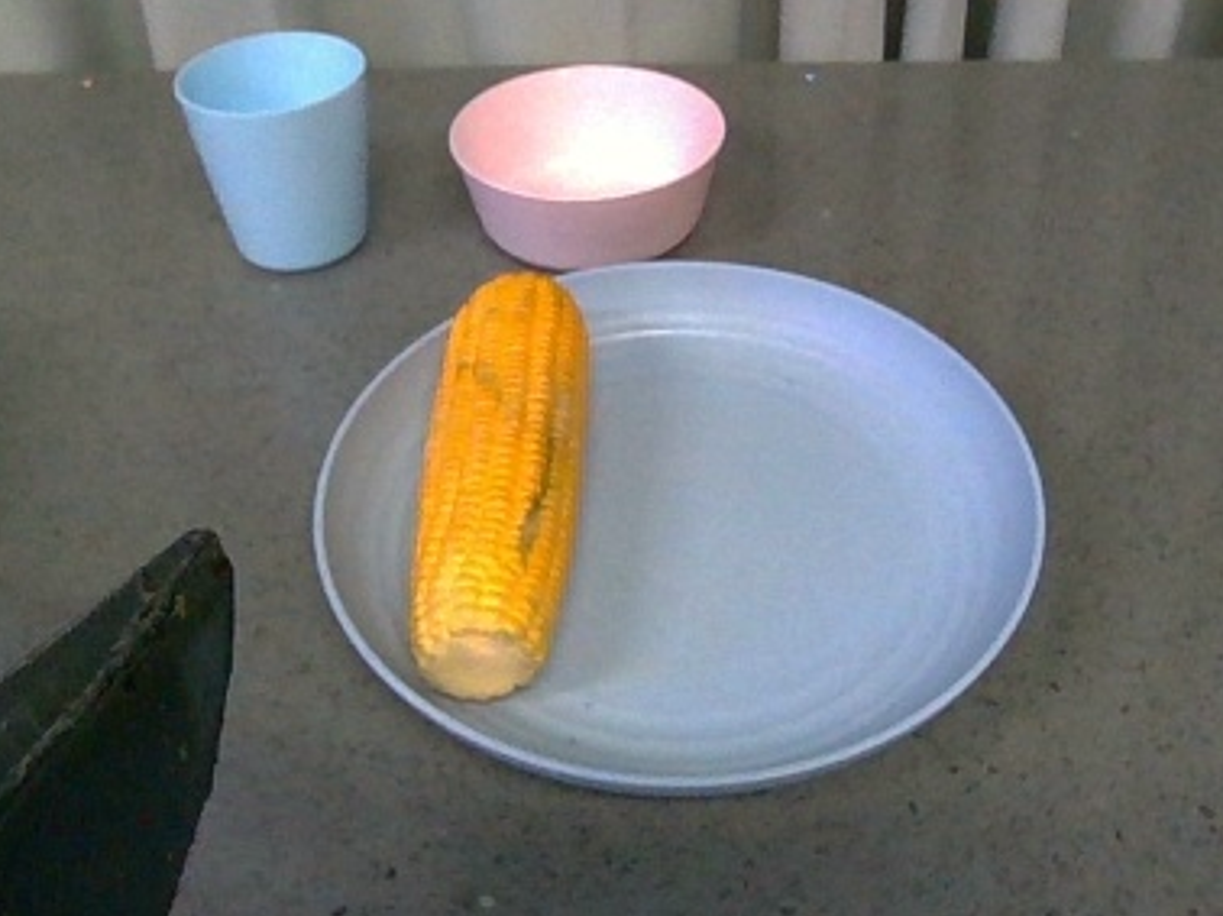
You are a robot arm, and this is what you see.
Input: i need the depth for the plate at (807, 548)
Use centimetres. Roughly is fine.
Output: Depth: 40 centimetres.
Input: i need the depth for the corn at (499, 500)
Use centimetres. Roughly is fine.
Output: Depth: 37 centimetres.
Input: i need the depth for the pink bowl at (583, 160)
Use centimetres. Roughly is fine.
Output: Depth: 60 centimetres.
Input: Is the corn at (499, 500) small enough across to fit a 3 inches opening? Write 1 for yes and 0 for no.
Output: 1
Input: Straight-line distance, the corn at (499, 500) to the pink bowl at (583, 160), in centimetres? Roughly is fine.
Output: 26 centimetres or so.
